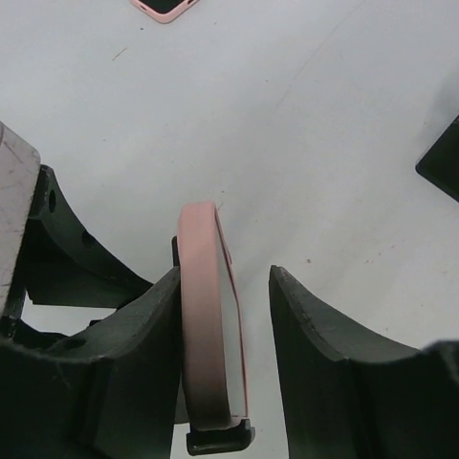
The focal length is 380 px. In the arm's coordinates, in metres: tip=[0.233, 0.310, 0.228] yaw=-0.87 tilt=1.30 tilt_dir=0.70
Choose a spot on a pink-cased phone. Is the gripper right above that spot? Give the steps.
Pink-cased phone: pixel (214, 363)
Going straight down, the gripper lands at: (227, 274)
Error right in the image ≈ -0.003 m
Error up in the image ≈ -0.036 m
Image right, in the arm's axes = (cos(yaw), sin(yaw)) = (cos(-0.87), sin(-0.87)) = (0.645, -0.764)
Image up, in the arm's axes = (-sin(yaw), cos(yaw)) = (0.764, 0.645)
Move = error right × image right + error up × image up = -0.003 × (0.645, -0.764) + (-0.036) × (0.764, 0.645) = (-0.029, -0.021) m
New position = tip + move = (0.233, 0.310) + (-0.029, -0.021) = (0.204, 0.289) m
Length of the move = √((-0.029)² + (-0.021)²) = 0.036 m
Lined up (within 0.02 m)? 0.036 ≥ 0.02, so no
